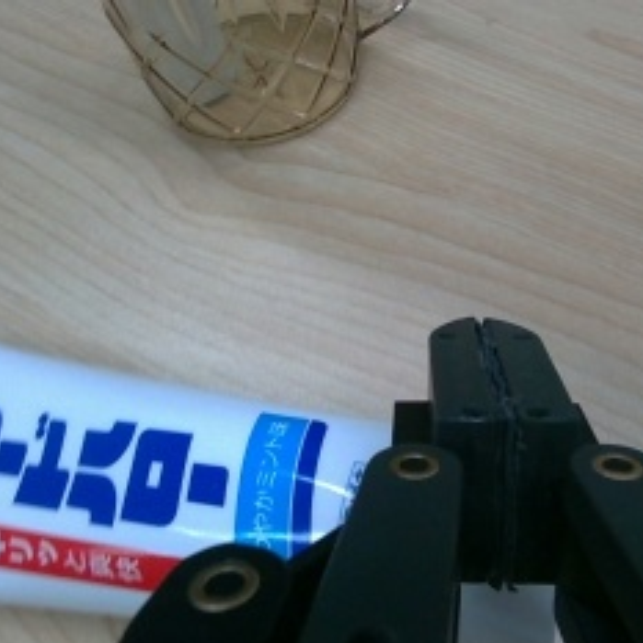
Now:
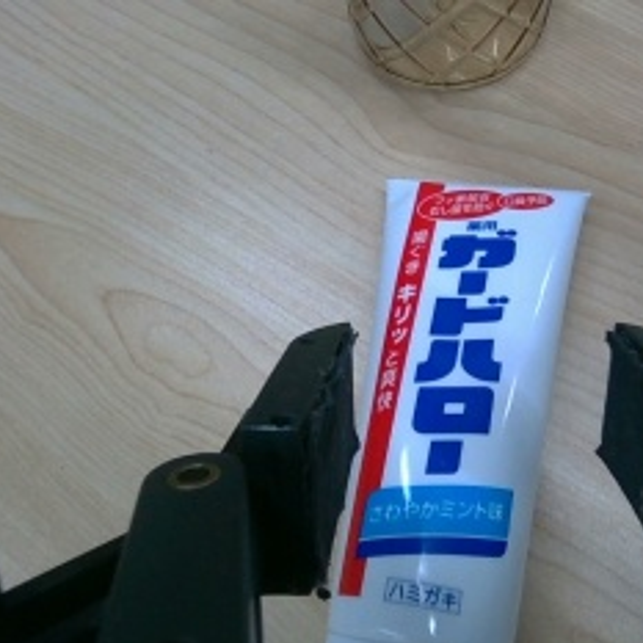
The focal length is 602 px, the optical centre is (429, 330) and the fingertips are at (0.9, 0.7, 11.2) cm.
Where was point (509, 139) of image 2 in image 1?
[315, 192]
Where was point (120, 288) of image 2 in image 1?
out of view
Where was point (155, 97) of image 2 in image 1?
out of view
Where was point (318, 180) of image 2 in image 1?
[102, 249]
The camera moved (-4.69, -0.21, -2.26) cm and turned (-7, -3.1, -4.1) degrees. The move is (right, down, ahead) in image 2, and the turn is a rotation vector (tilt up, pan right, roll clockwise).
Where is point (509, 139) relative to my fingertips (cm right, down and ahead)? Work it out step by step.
In image 1: (315, 192)
Lens distortion: small
Corrected for the turn = (315, 192) rotated by (7, 3.1, 4.1) degrees = (358, 107)
Disparity in x = 358 - 509 = -151 px
Pixels from centre = 358 - 429 = -71 px
Depth = (focal length * move right - pixels from centre * move ahead) / disparity = (602 * (-4.69) - (-71) * (-2.26)) / (-151) = (-2823.38 - 160.46) / (-151) = -2983.84 / (-151) = 19.8 cm
Right of the camera = (x - centre x) * depth / focal length = (509 - 429) * 19.8 / 602 = 2.6 cm
Down from the camera = (y - centre y) * depth / focal length = (139 - 330) * 19.8 / 602 = -6.3 cm
From the fingertips = (right, down, depth) - fingertips = (2.6, -6.3, 19.8) - (0.9, 0.7, 11.2) = (1.7, -7.0, 8.6) cm
If I closed now, would that point be between the fingertips? no
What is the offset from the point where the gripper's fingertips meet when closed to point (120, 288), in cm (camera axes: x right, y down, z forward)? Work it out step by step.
In image 1: out of view, so can't triangulate
Depth ≈ 18.7 cm
Right of the camera = (x - centre x) * depth / focal length = (120 - 429) * 18.7 / 602 = -9.6 cm
Down from the camera = (y - centre y) * depth / focal length = (288 - 330) * 18.7 / 602 = -1.3 cm
From the fingertips = (right, down, depth) - fingertips = (-9.6, -1.3, 18.7) - (0.9, 0.7, 11.2) = (-10.5, -2.0, 7.5) cm
If I closed now, would that point be between the fingertips? no
